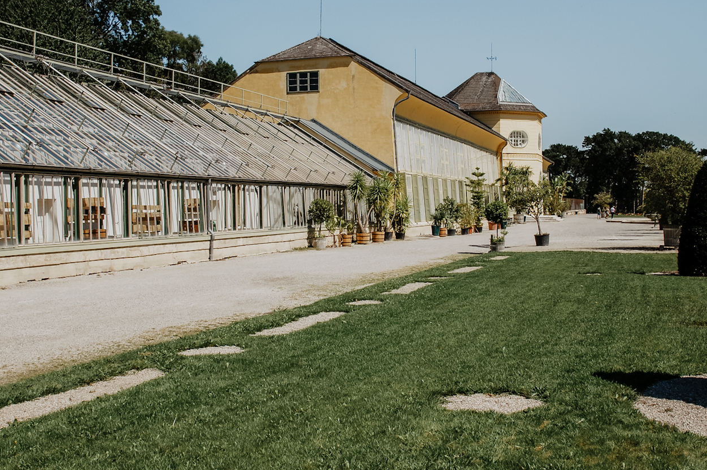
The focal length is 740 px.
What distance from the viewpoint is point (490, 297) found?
12702 millimetres

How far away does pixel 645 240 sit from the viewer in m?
32.2

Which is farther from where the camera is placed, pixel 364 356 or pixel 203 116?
pixel 203 116

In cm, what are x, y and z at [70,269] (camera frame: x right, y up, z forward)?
(-640, -79, 1700)

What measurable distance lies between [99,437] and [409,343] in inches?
163

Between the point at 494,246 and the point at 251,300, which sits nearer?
the point at 251,300

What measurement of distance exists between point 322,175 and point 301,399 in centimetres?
2515

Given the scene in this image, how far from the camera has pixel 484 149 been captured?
5807cm

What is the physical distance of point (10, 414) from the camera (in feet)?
19.7

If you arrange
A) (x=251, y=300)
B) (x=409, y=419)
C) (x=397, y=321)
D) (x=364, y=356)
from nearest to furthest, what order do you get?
(x=409, y=419), (x=364, y=356), (x=397, y=321), (x=251, y=300)

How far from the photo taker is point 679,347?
830 cm

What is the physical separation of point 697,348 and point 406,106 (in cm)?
3278

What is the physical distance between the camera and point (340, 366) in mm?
7420

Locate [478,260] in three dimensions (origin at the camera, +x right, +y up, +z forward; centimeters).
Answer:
(366, -73, 2158)

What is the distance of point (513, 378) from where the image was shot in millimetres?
6729

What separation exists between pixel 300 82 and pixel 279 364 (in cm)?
3398

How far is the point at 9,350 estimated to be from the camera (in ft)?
29.1

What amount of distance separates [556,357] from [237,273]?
11373 mm

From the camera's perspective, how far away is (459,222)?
40988 millimetres

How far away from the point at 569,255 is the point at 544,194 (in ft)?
47.1

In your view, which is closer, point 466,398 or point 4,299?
point 466,398

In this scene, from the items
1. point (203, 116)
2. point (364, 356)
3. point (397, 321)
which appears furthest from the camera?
point (203, 116)

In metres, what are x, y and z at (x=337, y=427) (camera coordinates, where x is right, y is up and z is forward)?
(-0.12, -1.38, 5.37)
